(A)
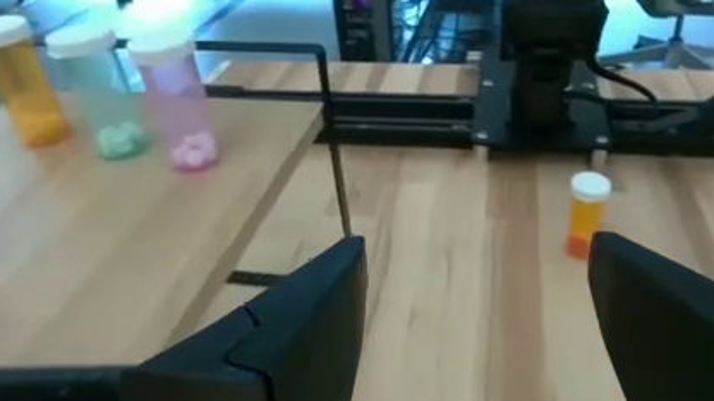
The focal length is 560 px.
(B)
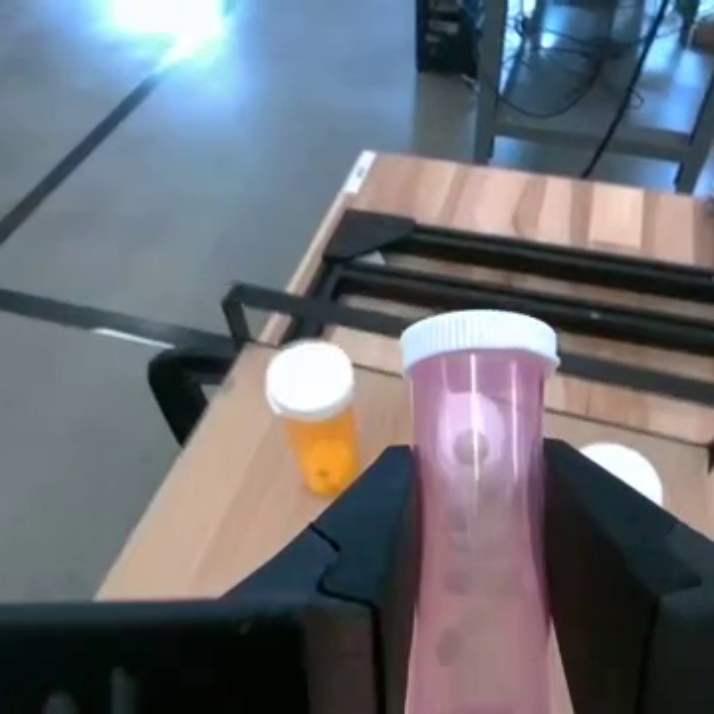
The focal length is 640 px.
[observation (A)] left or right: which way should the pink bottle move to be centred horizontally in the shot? right
